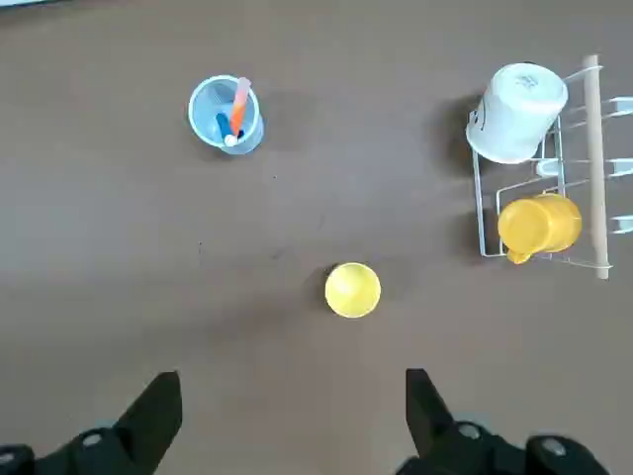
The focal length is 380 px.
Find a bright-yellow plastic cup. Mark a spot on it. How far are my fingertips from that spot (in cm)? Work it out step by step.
Where the fingertips would meet: pixel (296, 373), depth: about 15.6 cm
Bright-yellow plastic cup: pixel (352, 286), depth: about 54.5 cm
Ahead = object depth - fingertip depth = 54.5 - 15.6 = 38.9 cm
Right of the fingertips: about 5.8 cm
Down from the fingertips: about 1.2 cm
Straight-line distance = sqrt(ahead^2 + right^2 + down^2) = sqrt(38.9^2 + 5.8^2 + 1.2^2) = 39.3 cm
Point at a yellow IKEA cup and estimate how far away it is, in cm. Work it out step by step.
Location: (544, 223)
Opposite edges: (501, 237), (578, 212)
Size in the image = sqrt((578 - 501)^2 + (237 - 212)^2) = 81 px
Physical size: about 10.1 cm
Depth = focal length * physical size / size in the image = 380 * 10.1 / 81 = 47.4 cm
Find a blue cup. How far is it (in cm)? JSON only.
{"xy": [212, 98], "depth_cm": 51.7}
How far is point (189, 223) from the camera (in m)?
0.59
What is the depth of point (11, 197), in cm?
58.3
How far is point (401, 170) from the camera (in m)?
0.59
